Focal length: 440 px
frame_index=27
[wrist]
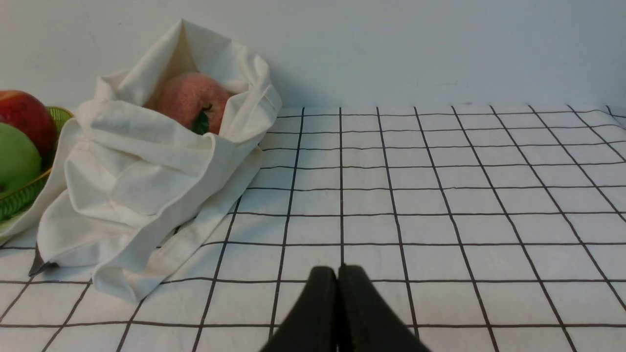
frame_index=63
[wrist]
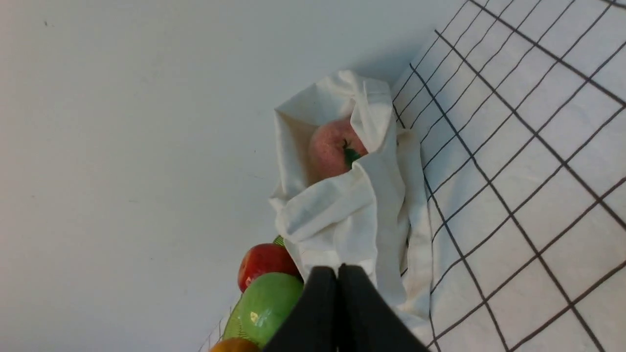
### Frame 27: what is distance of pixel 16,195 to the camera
approx. 15.4 inches

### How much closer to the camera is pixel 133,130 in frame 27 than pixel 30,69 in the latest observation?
6.9 inches

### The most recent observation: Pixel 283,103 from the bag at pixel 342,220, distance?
approx. 8.5 inches

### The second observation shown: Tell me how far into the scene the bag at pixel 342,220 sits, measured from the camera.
approx. 16.1 inches

